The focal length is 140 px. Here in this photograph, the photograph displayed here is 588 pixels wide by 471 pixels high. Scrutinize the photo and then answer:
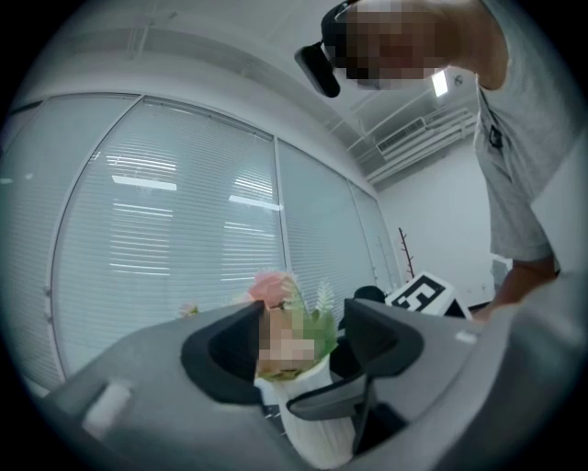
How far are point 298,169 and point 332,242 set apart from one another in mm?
690

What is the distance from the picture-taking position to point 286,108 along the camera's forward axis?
1.496m

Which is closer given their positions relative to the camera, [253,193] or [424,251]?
[253,193]

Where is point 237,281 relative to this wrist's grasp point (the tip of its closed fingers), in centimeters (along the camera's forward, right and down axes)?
(47.2, -28.7, 16.2)

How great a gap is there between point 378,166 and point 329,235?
93.28 inches

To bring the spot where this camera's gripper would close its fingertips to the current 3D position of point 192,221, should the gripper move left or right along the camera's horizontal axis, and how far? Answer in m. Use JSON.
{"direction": "left", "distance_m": 0.487}

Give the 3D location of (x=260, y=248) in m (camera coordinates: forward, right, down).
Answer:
(0.708, -0.201, 0.078)

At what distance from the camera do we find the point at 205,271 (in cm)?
50.7

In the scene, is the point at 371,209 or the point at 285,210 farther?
the point at 371,209

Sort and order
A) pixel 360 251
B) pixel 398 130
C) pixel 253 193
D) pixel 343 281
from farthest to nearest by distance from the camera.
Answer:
pixel 398 130 → pixel 360 251 → pixel 343 281 → pixel 253 193

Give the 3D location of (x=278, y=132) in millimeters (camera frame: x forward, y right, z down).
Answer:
(1151, -192, -974)

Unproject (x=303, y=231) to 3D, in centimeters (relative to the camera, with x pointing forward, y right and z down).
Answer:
(94.1, 3.4, -1.8)

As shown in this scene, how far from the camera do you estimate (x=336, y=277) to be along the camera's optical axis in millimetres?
1004

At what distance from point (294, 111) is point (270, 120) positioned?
30.71 inches

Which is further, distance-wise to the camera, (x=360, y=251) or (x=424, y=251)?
(x=424, y=251)

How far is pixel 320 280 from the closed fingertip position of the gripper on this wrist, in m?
0.832

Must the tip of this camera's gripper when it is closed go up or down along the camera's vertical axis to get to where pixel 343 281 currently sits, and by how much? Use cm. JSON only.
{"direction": "down", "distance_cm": 32.2}

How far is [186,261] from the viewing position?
0.473 meters

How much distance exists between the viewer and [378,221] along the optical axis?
6.978 feet

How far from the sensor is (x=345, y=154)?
221.0 centimetres

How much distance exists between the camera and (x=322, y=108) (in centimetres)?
173.7

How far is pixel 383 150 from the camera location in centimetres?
221.1

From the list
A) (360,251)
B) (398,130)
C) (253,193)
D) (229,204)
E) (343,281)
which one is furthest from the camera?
(398,130)

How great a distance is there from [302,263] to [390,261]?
1.787 meters

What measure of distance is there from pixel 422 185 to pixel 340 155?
1.712m

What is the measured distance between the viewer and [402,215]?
88.62 inches

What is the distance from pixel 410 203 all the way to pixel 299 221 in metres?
2.485
